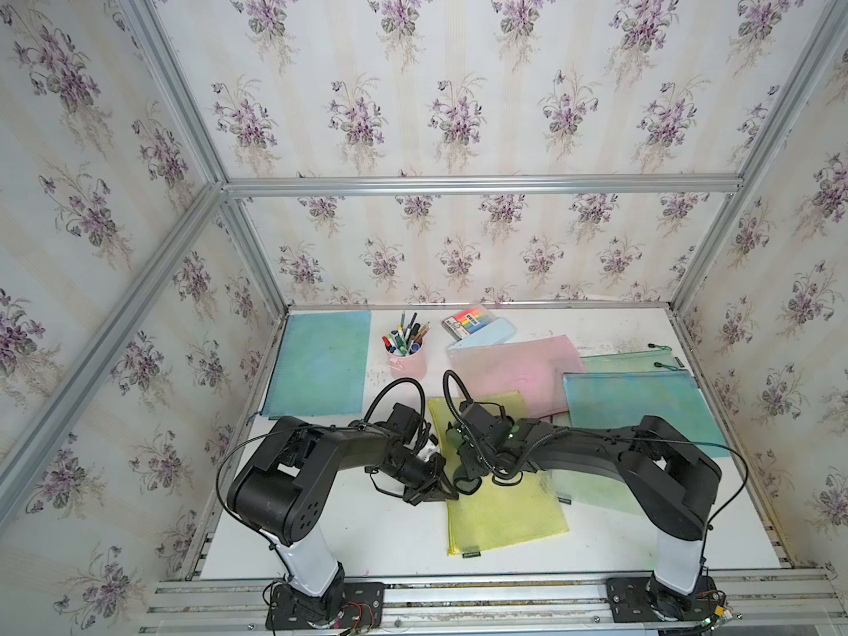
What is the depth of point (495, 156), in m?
0.956
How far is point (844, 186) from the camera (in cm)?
75.3
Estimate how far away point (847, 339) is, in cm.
75.4
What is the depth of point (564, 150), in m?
0.954
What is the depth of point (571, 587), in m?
0.782
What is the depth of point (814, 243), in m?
0.819
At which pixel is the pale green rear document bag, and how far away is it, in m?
(651, 361), 1.106 m
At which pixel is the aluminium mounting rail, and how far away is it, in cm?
(212, 608), 75.7 cm
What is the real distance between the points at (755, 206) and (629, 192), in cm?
28.0
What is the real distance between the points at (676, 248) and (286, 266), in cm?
108.0
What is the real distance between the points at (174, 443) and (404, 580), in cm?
52.7
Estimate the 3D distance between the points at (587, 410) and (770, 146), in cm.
69.2
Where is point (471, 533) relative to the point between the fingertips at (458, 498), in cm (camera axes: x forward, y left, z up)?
-3.5, -2.8, -5.8
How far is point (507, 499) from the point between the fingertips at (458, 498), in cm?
10.2
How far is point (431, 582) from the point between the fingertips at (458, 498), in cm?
15.9
